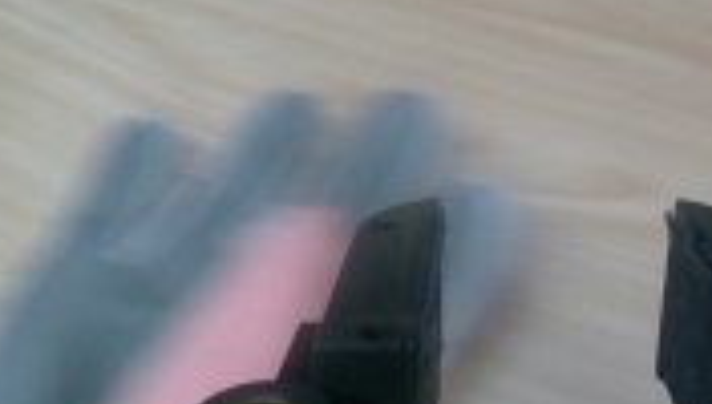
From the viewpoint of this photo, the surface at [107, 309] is 0.237 meters away.
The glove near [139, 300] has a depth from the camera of 0.238 meters.
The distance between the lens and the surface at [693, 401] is 0.087 meters.
